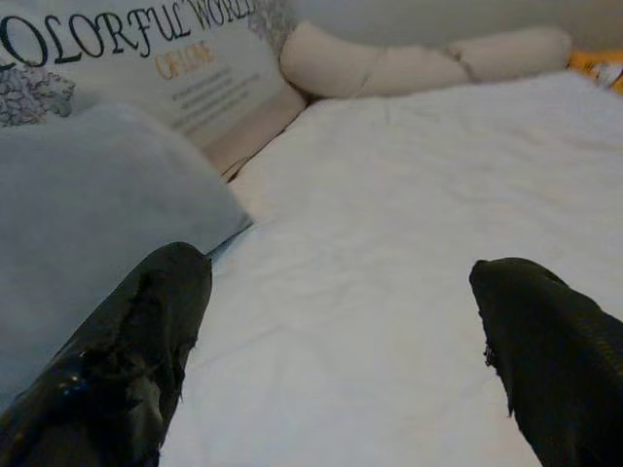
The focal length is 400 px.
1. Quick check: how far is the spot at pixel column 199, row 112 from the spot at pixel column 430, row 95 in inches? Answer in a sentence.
From the spot at pixel column 199, row 112 to the spot at pixel column 430, row 95 it is 22.7 inches.
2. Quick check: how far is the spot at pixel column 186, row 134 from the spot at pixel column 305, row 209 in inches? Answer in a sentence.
From the spot at pixel column 186, row 134 to the spot at pixel column 305, row 209 it is 10.7 inches.
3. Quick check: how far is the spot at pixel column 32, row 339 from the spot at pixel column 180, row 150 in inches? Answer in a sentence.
From the spot at pixel column 32, row 339 to the spot at pixel column 180, row 150 it is 10.5 inches.
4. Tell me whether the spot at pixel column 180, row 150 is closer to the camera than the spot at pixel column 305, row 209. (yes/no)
Yes
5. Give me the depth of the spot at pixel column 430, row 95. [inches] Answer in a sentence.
The spot at pixel column 430, row 95 lies at roughly 38.8 inches from the camera.
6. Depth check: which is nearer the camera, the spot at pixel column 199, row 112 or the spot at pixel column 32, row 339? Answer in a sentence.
The nearer to the camera, of the spot at pixel column 199, row 112 and the spot at pixel column 32, row 339, is the spot at pixel column 32, row 339.
